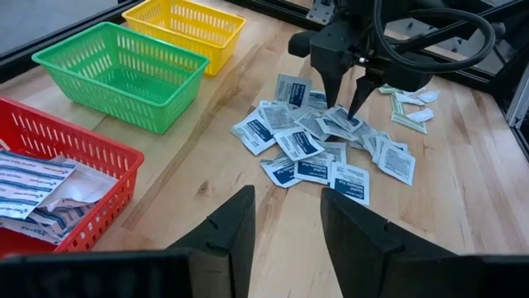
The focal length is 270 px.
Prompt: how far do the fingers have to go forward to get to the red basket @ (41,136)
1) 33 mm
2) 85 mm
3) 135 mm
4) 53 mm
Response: 3

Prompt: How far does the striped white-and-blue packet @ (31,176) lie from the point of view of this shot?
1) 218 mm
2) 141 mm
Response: 1

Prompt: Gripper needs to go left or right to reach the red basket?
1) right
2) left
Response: 2

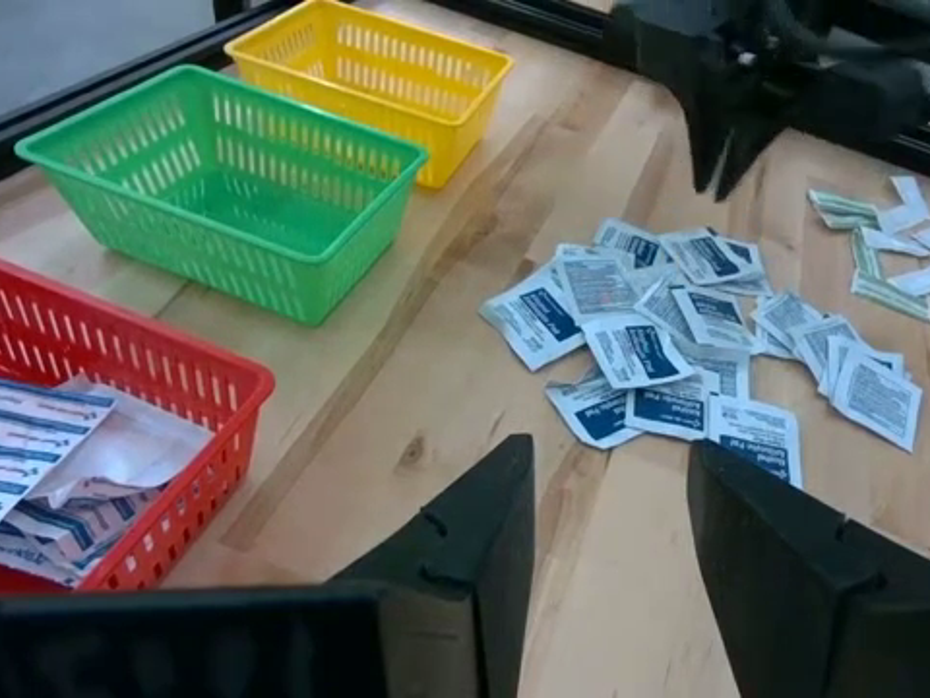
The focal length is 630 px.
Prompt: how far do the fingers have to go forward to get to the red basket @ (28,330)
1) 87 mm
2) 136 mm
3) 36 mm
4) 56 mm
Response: 2

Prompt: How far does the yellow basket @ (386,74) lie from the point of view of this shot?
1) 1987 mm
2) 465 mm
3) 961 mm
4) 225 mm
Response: 2

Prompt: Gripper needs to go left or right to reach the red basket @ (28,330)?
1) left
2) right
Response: 1

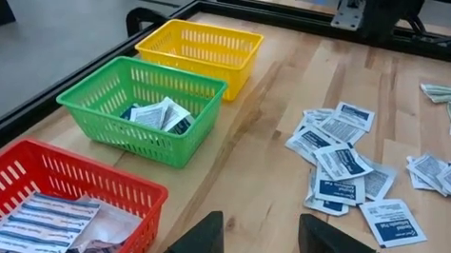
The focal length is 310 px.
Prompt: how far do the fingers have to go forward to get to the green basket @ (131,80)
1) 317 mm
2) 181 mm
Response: 1

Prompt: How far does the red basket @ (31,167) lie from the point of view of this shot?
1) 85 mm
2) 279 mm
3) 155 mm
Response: 2

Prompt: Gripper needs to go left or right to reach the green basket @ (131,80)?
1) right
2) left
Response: 2

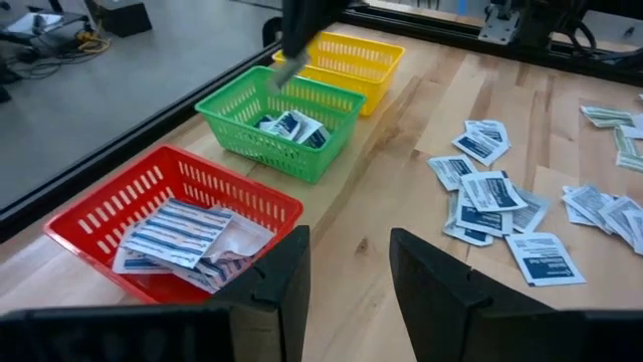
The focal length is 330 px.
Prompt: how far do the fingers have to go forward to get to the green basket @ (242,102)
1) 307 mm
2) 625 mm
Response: 1

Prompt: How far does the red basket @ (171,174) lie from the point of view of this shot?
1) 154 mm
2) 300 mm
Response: 2

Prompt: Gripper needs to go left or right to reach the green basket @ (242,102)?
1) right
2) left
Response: 2

